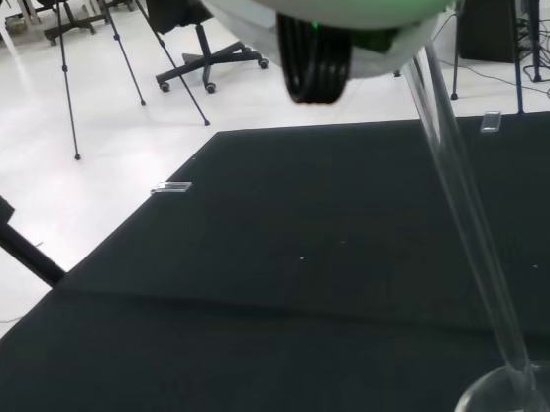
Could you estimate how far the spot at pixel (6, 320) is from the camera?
1.86m
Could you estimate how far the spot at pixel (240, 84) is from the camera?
3.35m
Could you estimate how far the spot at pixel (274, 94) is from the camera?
3.10m
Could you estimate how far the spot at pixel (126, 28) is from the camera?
5.34m
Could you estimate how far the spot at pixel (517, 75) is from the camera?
2.25m
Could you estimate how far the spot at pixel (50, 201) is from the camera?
2.56m
